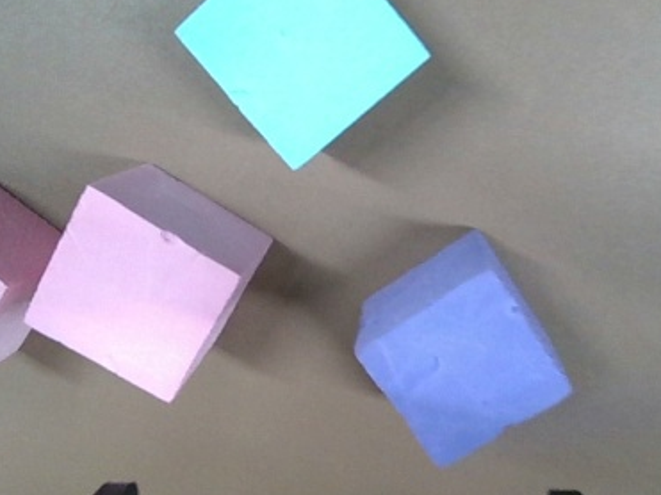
More than 40cm between the camera and the purple block at (462, 344)? (Y/N) N
nearer the camera? the light blue block at (303, 36) or point (612, 476) light blue block at (303, 36)
If I'm looking through this camera, how far away is point (252, 18)? Use cm. Roughly is fine. Number only. 23
Which of point (312, 237) or point (456, 446) is the shorter distance from the camera? point (456, 446)
Which one is deeper in the image, point (362, 77) or point (608, 421)? point (608, 421)
